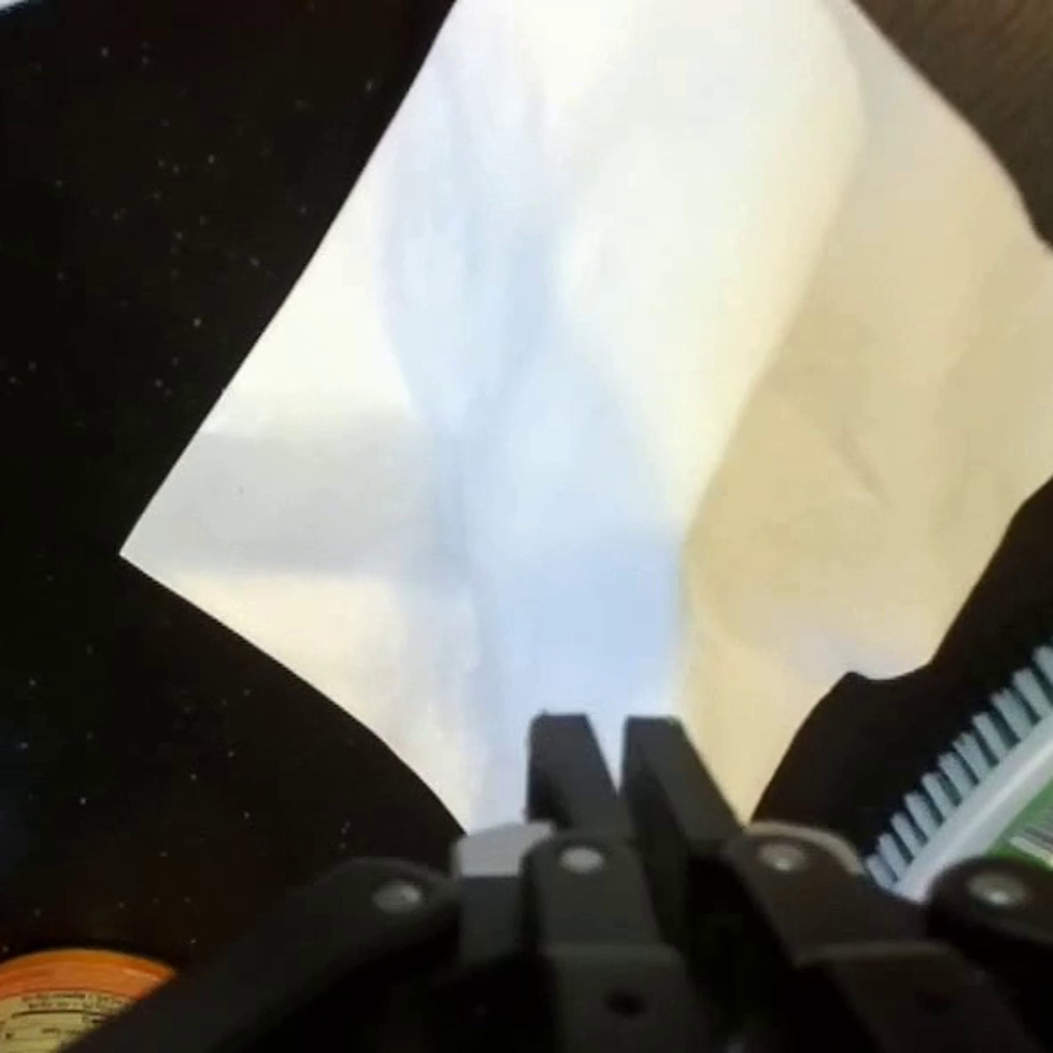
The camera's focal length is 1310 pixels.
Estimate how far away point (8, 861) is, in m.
0.323
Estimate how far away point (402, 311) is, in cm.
24.4
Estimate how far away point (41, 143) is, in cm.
23.0
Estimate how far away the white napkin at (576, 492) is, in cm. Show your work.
Actual size ≈ 16.6 cm
Endpoints: (382, 740), (910, 67)
Size in pixels = √((910 - 382)² + (740 - 67)²) = 855 px
Depth = focal length · actual size / size in pixels = 1310 · 16.6 / 855 = 25.4 cm
